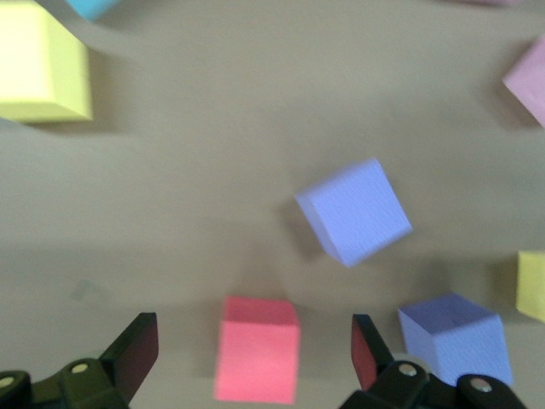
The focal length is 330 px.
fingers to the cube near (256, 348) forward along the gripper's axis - 73 millimeters
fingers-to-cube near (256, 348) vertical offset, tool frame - down: 47 millimeters
